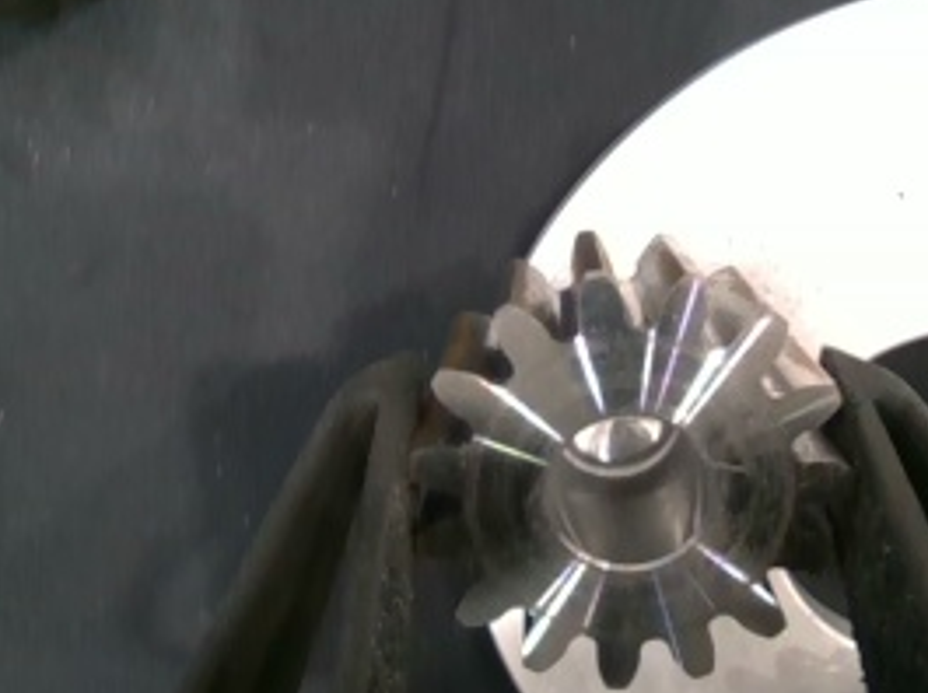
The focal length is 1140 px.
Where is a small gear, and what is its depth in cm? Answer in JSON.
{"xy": [621, 470], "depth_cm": 10.5}
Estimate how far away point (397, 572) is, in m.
0.095
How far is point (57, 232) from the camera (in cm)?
16.1
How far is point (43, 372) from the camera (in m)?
0.168
